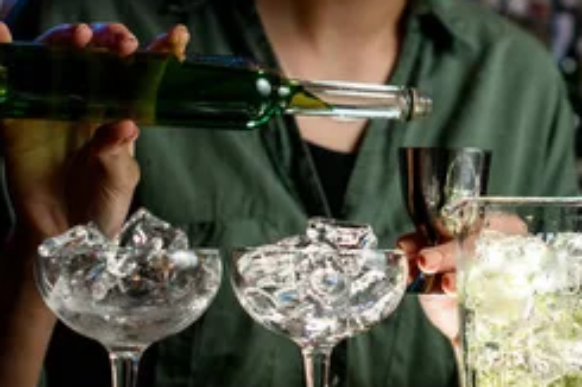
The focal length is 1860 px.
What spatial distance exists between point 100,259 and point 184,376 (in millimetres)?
663

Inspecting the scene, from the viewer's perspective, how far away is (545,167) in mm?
1955

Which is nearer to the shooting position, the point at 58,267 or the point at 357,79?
the point at 58,267

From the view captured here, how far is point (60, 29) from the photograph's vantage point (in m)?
1.20

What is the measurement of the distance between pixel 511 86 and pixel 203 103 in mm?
741

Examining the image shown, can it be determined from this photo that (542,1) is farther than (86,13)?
Yes

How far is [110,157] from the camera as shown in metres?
1.26

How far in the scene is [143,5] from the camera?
5.95ft

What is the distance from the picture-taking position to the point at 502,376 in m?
1.15

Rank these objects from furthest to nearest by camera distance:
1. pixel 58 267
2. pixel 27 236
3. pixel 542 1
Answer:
pixel 542 1
pixel 27 236
pixel 58 267

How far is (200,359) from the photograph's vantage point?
5.61ft

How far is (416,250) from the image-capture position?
4.10ft

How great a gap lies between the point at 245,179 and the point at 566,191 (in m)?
0.38

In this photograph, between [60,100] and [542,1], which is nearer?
[60,100]

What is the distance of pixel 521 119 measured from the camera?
1.93 metres

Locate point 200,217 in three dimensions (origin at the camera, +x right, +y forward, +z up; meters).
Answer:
(-0.08, 1.75, -0.02)

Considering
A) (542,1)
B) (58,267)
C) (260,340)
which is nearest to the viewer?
(58,267)

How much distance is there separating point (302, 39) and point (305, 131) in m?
0.09

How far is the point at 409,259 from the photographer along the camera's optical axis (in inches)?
49.0

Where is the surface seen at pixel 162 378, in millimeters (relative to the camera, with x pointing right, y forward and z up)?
(-116, 1715, -169)

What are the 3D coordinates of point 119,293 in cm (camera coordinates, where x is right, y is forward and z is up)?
(-10, 106, -6)

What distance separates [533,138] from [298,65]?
0.28 metres
